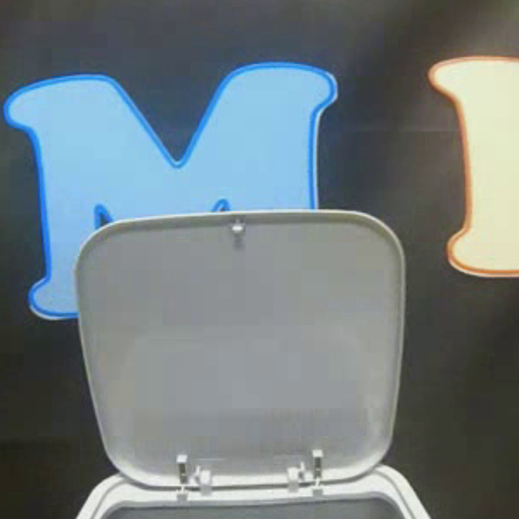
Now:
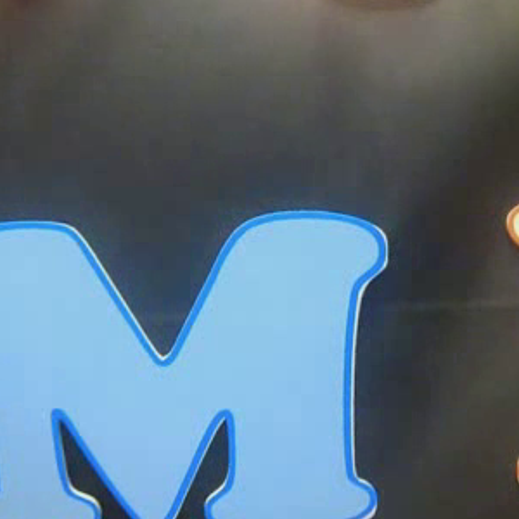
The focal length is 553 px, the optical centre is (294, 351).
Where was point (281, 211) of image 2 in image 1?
[259, 63]
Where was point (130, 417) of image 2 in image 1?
[154, 206]
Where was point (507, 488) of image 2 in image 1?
[440, 263]
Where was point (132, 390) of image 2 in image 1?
[154, 186]
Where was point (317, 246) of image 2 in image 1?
[285, 85]
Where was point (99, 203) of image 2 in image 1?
[129, 65]
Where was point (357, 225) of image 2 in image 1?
[314, 72]
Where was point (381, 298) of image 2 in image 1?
[333, 121]
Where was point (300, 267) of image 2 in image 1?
[273, 99]
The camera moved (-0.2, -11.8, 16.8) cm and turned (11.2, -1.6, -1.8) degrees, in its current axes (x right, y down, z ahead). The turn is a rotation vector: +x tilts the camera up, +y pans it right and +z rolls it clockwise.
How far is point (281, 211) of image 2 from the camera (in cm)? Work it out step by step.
In image 1: (259, 63)
Lens distortion: too large to triangulate
Estimated depth ≈ 41.0 cm
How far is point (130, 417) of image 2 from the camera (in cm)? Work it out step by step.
In image 1: (154, 206)
Lens distortion: too large to triangulate
Estimated depth ≈ 39.8 cm
